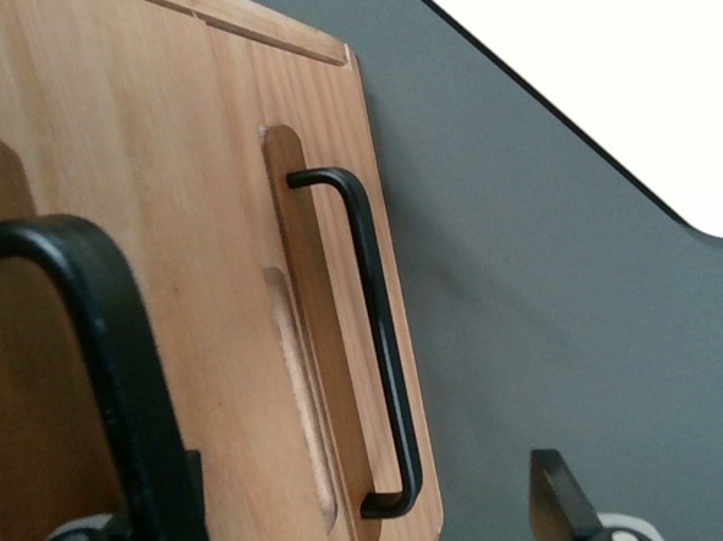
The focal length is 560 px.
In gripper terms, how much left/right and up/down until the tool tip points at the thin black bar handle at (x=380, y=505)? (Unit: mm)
right: 2 and down: 76
